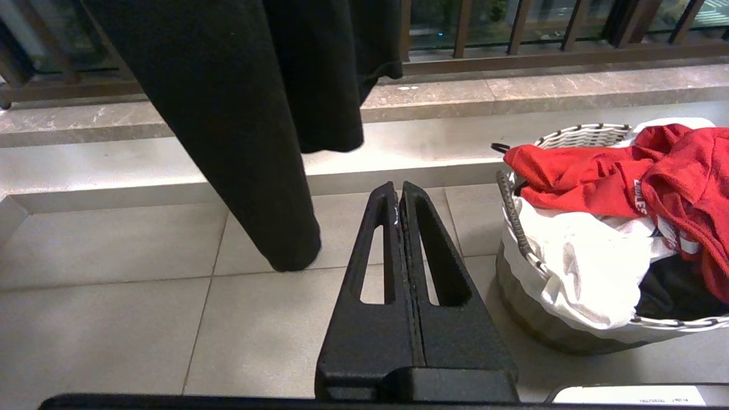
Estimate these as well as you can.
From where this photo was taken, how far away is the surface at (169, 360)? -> 74.2 centimetres
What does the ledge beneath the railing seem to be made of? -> Stone, possibly marble
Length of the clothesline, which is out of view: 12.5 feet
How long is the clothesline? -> 12.5 feet
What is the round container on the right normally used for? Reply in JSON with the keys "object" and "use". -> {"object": "basket", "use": "holding laundry"}
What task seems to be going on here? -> The gripper seems to be handling laundry, with a dark garment hanging close by.
